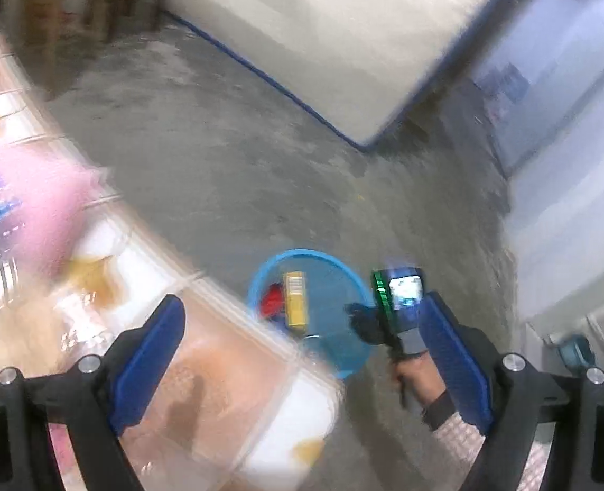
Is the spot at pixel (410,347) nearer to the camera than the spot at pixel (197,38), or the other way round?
the spot at pixel (410,347)
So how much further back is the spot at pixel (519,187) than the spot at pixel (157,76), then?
approx. 0.869 m
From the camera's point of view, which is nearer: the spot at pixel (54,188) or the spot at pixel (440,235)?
the spot at pixel (54,188)
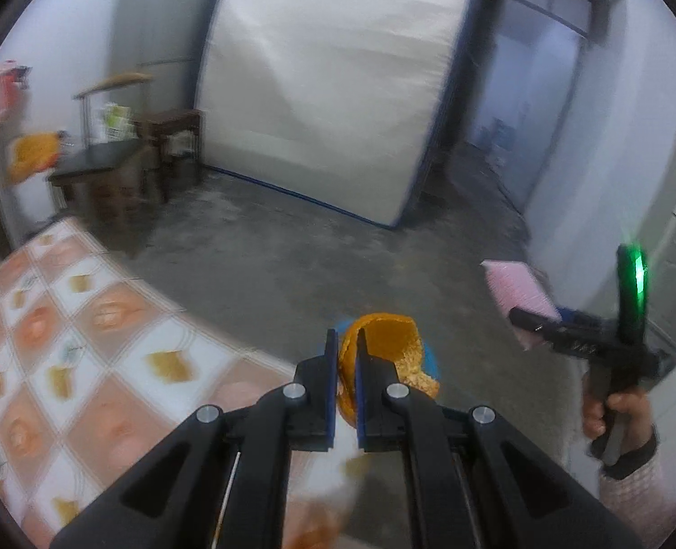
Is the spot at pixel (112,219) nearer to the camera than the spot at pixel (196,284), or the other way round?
the spot at pixel (196,284)
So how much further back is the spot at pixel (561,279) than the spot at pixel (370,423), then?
approx. 1.180 m
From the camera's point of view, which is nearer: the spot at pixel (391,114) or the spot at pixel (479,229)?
the spot at pixel (391,114)
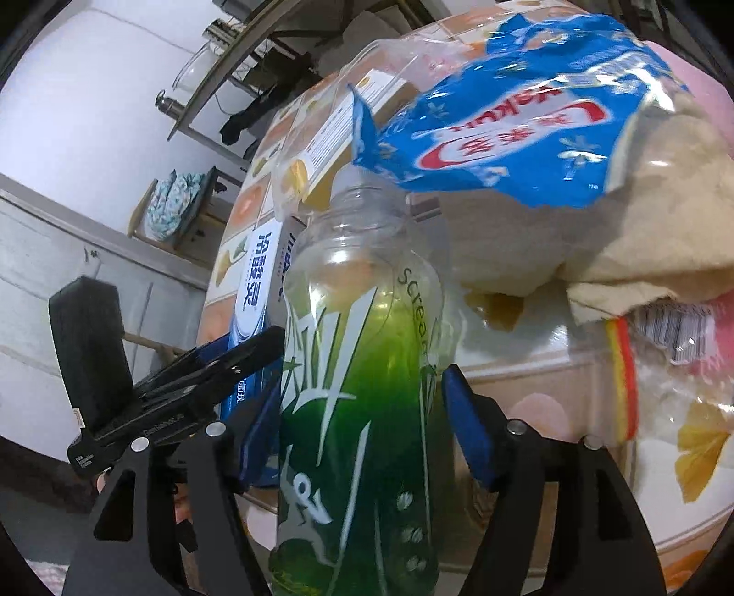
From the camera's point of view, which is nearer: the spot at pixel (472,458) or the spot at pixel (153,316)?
the spot at pixel (472,458)
